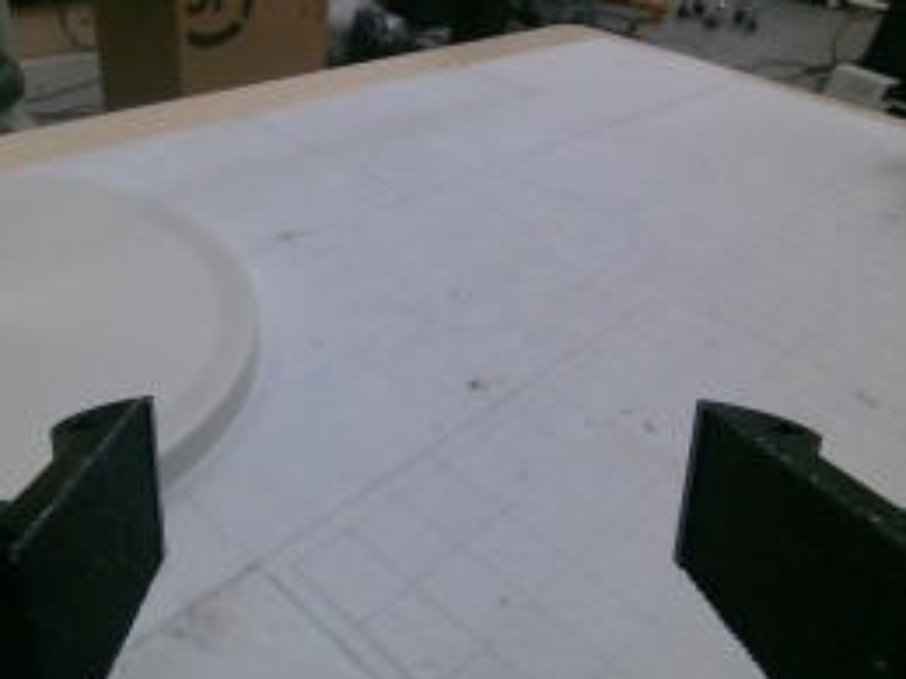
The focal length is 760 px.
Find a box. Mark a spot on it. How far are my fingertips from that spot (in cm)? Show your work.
Where the fingertips would meet: pixel (411, 460), depth ≈ 11.4 cm
Box: pixel (190, 40), depth ≈ 171.9 cm
Ahead = object depth - fingertip depth = 171.9 - 11.4 = 160.5 cm
Right of the fingertips ≈ -36.5 cm
Down from the fingertips ≈ -84.8 cm
Total distance = √(ahead² + right² + down²) = √(160.5² + (-36.5)² + (-84.8)²) = 185.2 cm
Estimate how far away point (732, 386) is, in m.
0.277
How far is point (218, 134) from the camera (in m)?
0.415
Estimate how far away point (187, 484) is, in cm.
21.7
